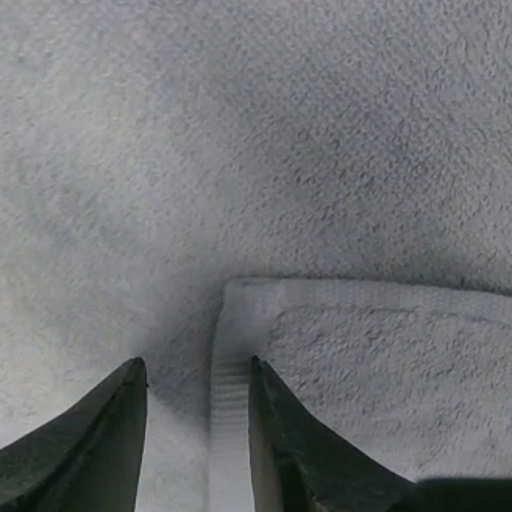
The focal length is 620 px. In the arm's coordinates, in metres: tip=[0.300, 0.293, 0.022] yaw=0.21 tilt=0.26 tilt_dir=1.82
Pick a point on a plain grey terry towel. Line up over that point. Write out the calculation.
Plain grey terry towel: pixel (2, 153)
Where the gripper would land: (195, 358)
Error right in the picture ≈ -0.037 m
Error up in the picture ≈ 0.055 m
Picture right, in the arm's axes = (cos(yaw), sin(yaw)) = (cos(0.21), sin(0.21)) = (0.978, 0.208)
Picture up, in the arm's axes = (-sin(yaw), cos(yaw)) = (-0.208, 0.978)
Move = error right * picture right + error up * picture up = -0.037 * (0.978, 0.208) + 0.055 * (-0.208, 0.978) = (-0.048, 0.046) m
New position = tip + move = (0.300, 0.293) + (-0.048, 0.046) = (0.252, 0.339) m
Distance to move = sqrt((-0.048)^2 + 0.046^2) = 0.066 m
Already lined up (within 0.02 m)? 0.066 >= 0.02, so no
